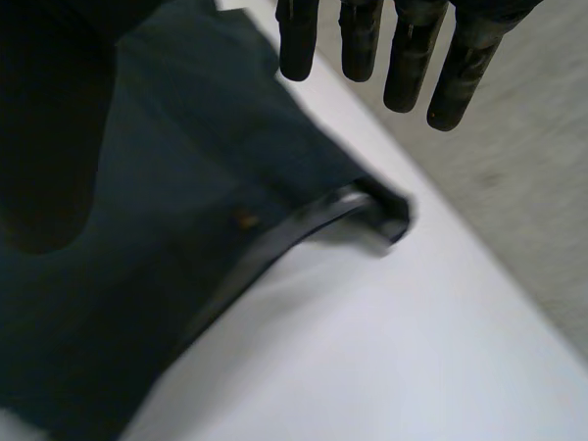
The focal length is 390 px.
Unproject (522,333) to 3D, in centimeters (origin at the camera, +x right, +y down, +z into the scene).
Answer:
(29.3, 14.5, 50.1)

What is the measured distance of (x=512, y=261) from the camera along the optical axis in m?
0.585

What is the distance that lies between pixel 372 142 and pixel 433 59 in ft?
0.527

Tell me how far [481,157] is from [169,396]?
1.837 feet

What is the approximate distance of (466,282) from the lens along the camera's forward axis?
48.9 centimetres

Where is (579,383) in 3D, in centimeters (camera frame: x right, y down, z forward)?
(36.4, 20.8, 50.2)

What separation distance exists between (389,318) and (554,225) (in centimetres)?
36.8

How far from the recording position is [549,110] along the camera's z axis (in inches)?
20.83

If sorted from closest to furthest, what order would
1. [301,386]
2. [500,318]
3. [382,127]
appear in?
[301,386], [500,318], [382,127]

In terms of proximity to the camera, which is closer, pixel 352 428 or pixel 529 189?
pixel 352 428

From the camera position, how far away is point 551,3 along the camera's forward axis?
0.510 m

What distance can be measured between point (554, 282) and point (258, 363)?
1.682ft

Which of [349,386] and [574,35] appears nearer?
[349,386]

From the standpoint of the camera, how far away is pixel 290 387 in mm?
225

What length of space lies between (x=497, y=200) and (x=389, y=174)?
0.555ft

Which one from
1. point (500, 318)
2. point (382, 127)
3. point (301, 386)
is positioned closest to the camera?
point (301, 386)

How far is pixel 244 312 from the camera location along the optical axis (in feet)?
0.801

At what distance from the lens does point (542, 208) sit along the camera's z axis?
55.1 cm

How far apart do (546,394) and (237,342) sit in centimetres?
39.4

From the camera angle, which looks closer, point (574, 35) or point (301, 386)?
point (301, 386)

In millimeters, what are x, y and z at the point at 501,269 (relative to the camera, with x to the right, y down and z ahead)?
(309, 74, 583)

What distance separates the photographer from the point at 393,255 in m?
0.402

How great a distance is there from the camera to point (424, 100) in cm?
62.6
